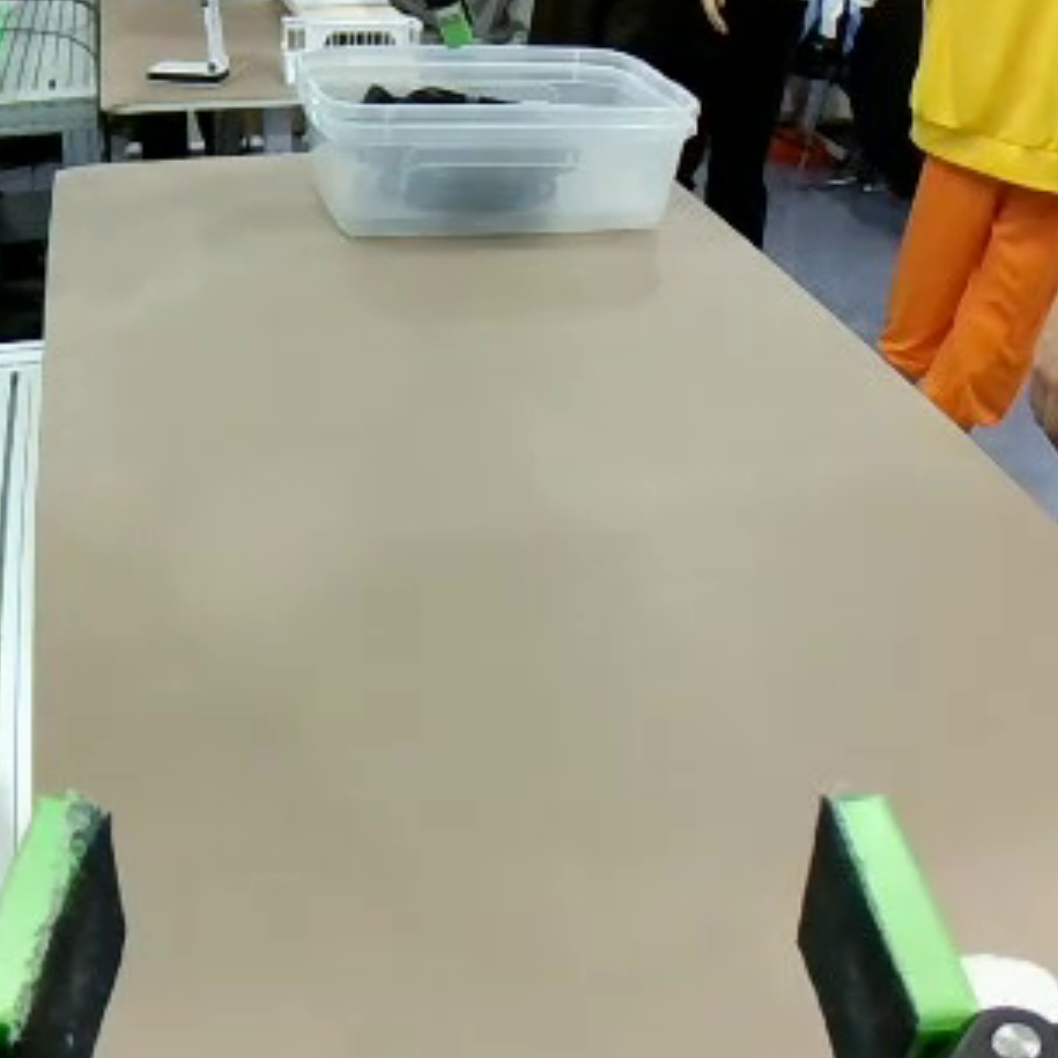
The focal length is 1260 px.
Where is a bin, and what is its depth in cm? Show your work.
Pixel: (497, 140)
Edge pixels: (309, 146), (690, 133)
Size in the image = sqrt((690 - 309)**2 + (146 - 133)**2) = 381 px
Actual size ~ 31.4 cm
Depth = focal length * actual size / size in the image = 1260 * 31.4 / 381 = 103.8 cm
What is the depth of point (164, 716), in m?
0.549
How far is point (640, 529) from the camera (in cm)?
68.9
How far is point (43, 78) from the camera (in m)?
2.045
